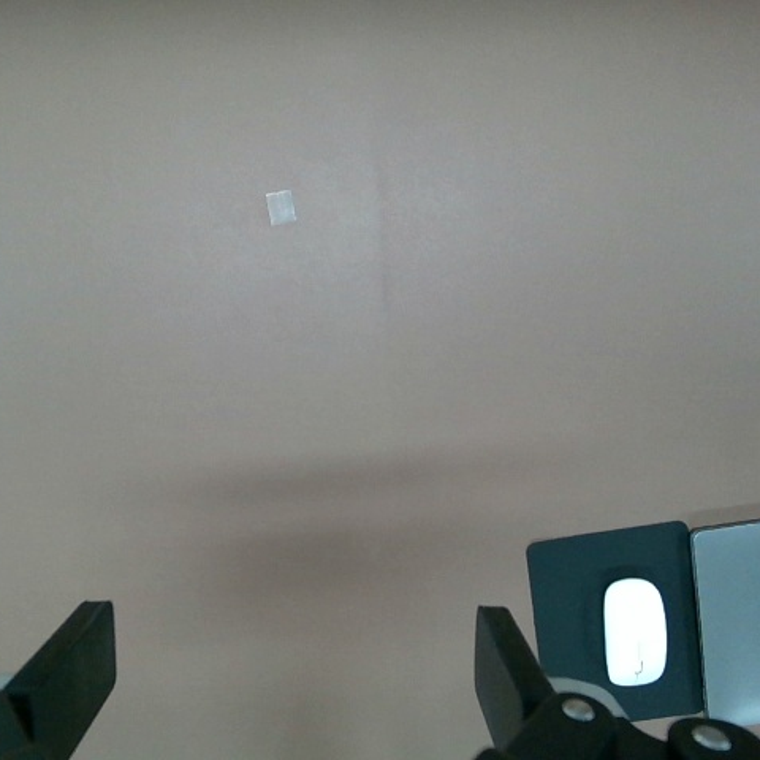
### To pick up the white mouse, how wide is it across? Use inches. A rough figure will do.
2in.

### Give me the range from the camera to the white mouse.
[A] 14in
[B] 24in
[B]

